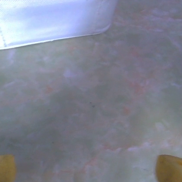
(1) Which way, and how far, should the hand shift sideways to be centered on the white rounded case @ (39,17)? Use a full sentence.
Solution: To line the gripper up with the white rounded case @ (39,17), it needs to move 2.7 in to the left.
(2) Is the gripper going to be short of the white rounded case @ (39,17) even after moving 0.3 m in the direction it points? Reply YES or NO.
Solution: NO.
